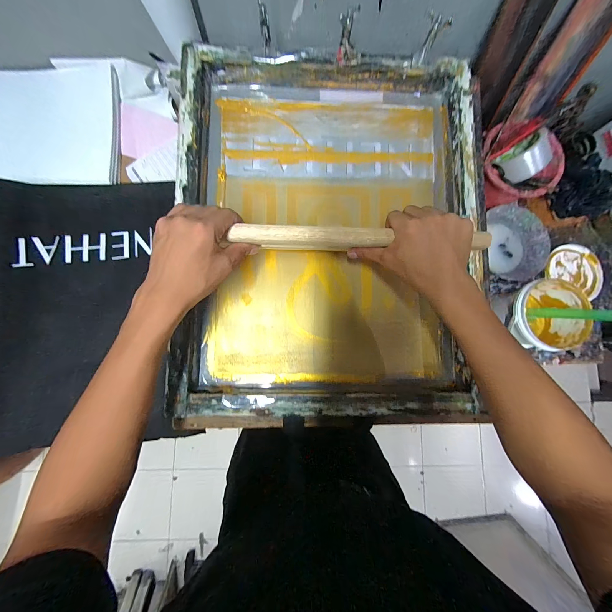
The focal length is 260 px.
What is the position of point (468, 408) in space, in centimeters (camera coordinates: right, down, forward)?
(22.8, 14.4, 36.4)

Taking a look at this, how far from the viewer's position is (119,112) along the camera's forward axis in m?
0.559

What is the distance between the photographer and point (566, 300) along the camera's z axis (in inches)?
18.88

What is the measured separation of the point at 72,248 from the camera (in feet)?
1.785

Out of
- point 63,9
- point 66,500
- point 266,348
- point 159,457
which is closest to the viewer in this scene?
point 66,500

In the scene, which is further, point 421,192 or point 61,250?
point 61,250

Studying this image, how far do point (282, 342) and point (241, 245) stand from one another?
0.161 m

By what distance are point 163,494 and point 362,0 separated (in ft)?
6.064

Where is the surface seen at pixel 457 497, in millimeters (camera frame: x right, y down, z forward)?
(738, 934, 1264)

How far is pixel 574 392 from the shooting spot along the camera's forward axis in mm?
1317

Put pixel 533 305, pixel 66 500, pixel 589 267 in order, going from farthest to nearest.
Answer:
pixel 589 267 → pixel 533 305 → pixel 66 500

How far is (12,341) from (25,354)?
3.6 centimetres

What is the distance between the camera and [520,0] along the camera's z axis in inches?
16.05

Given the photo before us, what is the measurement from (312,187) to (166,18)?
35.3 centimetres

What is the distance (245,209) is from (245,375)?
26.3 centimetres

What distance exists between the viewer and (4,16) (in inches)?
24.44

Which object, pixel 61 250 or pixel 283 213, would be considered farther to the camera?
pixel 61 250

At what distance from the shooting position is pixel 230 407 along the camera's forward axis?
35.0cm

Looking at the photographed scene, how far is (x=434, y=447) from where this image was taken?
1.352 meters

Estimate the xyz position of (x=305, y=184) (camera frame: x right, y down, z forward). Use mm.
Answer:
(-2, -200, 425)

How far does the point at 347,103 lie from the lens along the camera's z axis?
1.447ft

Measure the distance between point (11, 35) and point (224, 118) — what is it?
73.3cm

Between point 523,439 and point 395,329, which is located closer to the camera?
point 523,439
